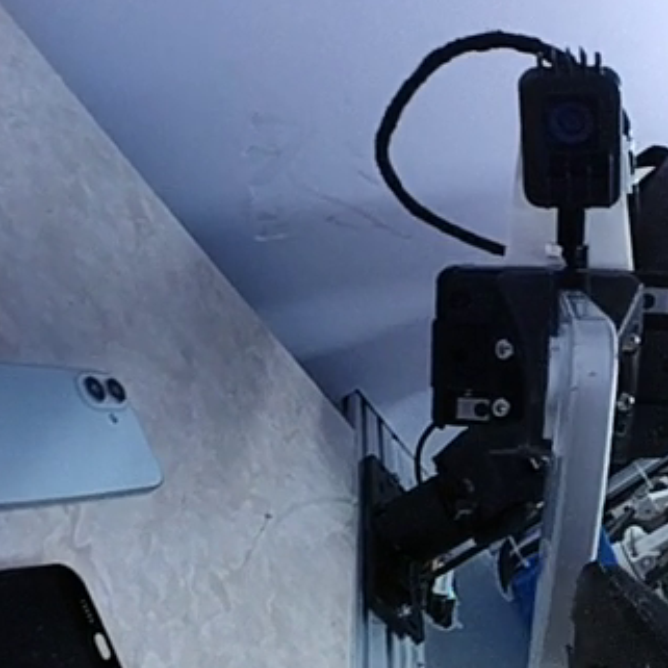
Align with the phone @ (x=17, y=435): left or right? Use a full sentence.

Compared with the jaws, the phone @ (x=17, y=435) is off to the left.

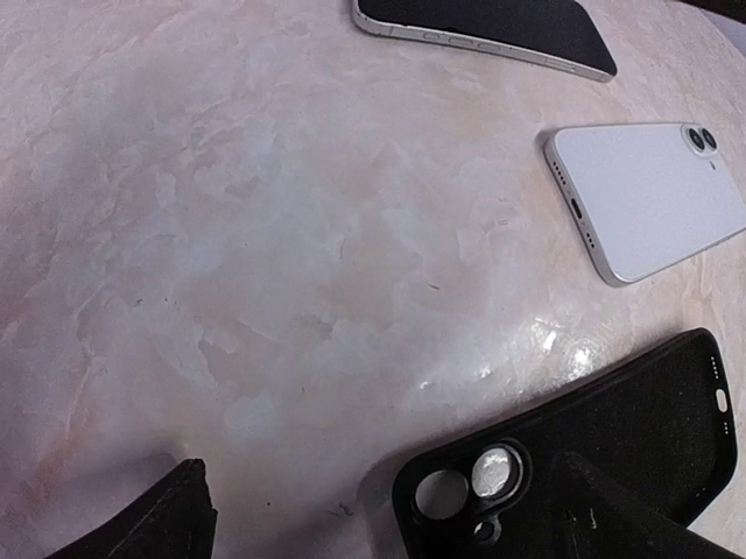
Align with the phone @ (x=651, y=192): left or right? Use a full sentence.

Compared with the jaws, the phone @ (x=651, y=192) is off to the right.

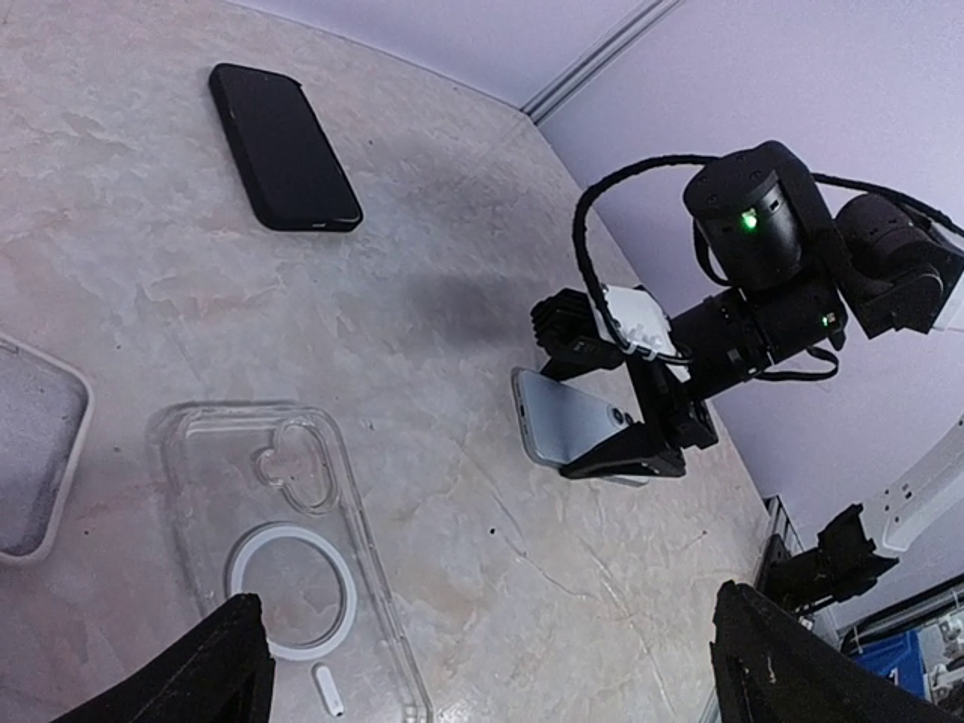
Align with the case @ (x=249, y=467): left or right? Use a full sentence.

Compared with the jaws, the case @ (x=249, y=467) is off to the left.

